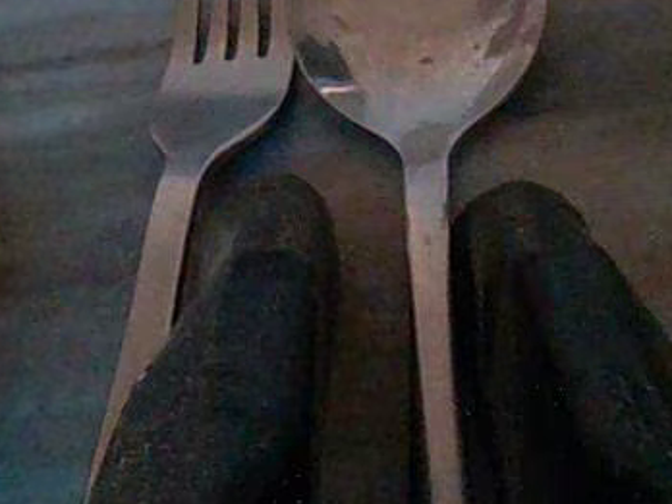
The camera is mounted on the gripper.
Prompt: What's the 3D distance the fork at (226, 28) to the spot at pixel (217, 126), in centimeters?
Response: The distance of the fork at (226, 28) from the spot at pixel (217, 126) is about 2 cm.

Prompt: What's the range from the camera to the fork at (226, 28), in centimeters?
Response: The distance between the lens and the fork at (226, 28) is 13 cm.

Prompt: What distance is the spot at pixel (240, 315) from the camera at, in centimeters?
Response: The camera is separated from the spot at pixel (240, 315) by 7 cm.

Prompt: Distance of the spot at pixel (634, 203) from the lens, in centimeters?
Response: Relative to the camera, the spot at pixel (634, 203) sits at a depth of 11 cm.

Prompt: Which object lies further away from the lens, the spot at pixel (360, 277) or the spot at pixel (294, 439)?
Response: When the spot at pixel (360, 277) and the spot at pixel (294, 439) are compared by camera distance, the farther is the spot at pixel (360, 277).

Prompt: Estimate the distance that separates the spot at pixel (302, 223) and the spot at pixel (489, 433). (Unit: centimeters)
Response: The spot at pixel (489, 433) lies at a distance from the spot at pixel (302, 223) of about 3 cm.

Prompt: Determine whether the spot at pixel (217, 126) is positioned at a distance of less than 9 cm from the camera.
Response: no

